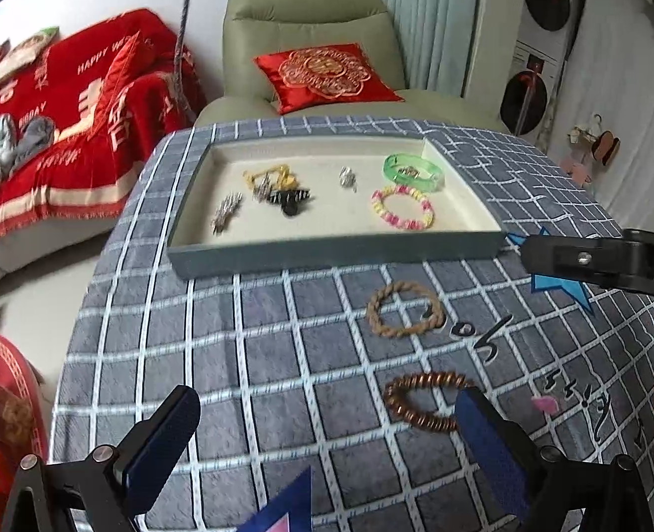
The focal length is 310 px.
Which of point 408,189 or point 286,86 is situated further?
point 286,86

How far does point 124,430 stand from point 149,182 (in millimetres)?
307

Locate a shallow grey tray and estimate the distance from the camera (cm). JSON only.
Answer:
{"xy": [338, 254], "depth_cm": 23.5}

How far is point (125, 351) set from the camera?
0.611ft

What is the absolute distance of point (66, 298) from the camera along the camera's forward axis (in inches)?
34.22

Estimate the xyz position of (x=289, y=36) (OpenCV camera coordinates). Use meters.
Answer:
(-0.149, -0.941, 0.986)

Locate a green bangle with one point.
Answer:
(412, 171)

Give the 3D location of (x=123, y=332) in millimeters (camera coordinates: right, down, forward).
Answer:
(-159, 47, 197)

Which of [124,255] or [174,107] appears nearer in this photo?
[124,255]

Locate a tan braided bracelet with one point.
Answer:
(405, 308)

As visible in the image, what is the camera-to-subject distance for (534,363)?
188mm

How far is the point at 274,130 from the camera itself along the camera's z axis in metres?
0.47

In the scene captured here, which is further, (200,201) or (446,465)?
(200,201)

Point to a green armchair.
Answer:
[313,23]

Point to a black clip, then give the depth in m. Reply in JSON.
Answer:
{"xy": [291, 199], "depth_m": 0.287}

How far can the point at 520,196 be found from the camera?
36.5 centimetres

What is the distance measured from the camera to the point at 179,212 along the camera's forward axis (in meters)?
0.24

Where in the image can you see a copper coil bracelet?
(428, 402)

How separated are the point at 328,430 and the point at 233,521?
0.256 feet

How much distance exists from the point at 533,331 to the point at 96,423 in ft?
1.11

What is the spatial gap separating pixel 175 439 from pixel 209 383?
0.10 meters

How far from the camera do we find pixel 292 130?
1.528 ft

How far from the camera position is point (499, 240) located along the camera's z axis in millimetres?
248
